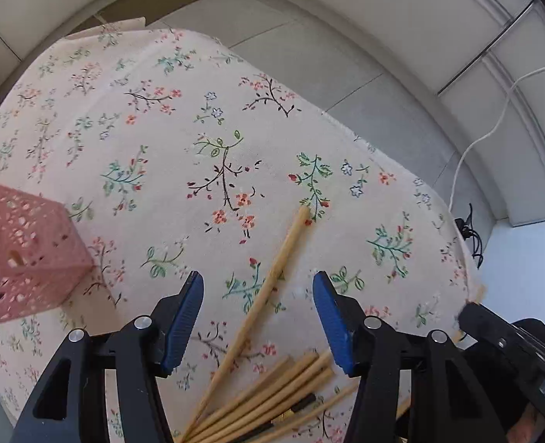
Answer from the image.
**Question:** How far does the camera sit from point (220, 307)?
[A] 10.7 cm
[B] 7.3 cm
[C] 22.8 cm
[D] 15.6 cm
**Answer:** D

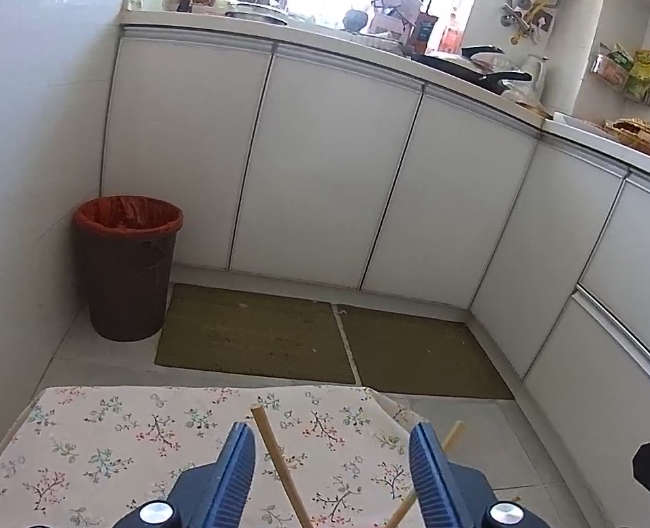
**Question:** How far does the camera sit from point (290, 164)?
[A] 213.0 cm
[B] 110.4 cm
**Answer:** B

